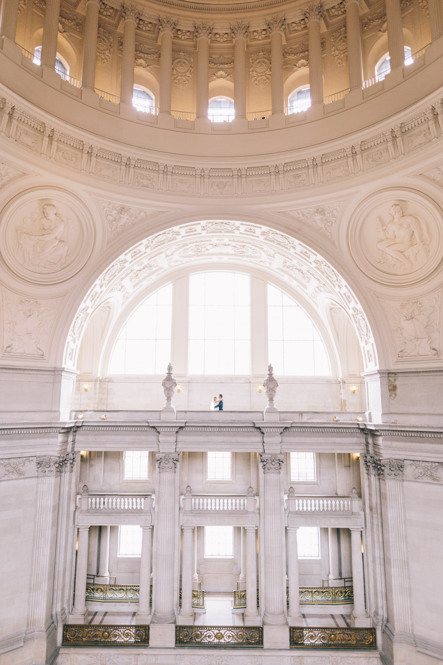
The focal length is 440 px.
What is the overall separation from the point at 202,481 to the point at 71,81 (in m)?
17.9

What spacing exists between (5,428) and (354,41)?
1868 centimetres

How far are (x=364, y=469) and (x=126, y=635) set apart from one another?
10.6 meters

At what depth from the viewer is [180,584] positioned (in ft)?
58.4

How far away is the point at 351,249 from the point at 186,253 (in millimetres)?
8679

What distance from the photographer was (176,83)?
18.5m

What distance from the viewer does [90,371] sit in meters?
22.9

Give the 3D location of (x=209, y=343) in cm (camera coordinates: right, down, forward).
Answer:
(-64, 62, 2383)

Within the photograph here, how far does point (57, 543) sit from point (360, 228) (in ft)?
53.3

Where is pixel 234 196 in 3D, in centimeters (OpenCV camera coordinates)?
(50, -539, 1730)

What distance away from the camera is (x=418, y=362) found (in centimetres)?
1570

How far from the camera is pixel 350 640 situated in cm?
1545

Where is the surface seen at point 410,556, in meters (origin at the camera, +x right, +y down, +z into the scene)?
(6.48, 7.64, 14.91)

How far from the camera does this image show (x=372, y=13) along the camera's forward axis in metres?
17.0

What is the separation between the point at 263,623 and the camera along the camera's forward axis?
51.3ft

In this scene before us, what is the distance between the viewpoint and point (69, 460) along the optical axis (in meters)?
16.8

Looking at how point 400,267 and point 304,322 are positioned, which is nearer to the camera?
point 400,267

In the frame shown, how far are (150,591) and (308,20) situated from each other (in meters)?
24.0

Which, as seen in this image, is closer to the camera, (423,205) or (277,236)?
(423,205)

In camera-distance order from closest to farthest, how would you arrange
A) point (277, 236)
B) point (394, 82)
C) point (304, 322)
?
point (394, 82) < point (277, 236) < point (304, 322)

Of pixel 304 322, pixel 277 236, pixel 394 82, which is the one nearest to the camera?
pixel 394 82

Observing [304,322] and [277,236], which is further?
[304,322]

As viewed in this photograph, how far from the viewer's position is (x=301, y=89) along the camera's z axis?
18.5 meters
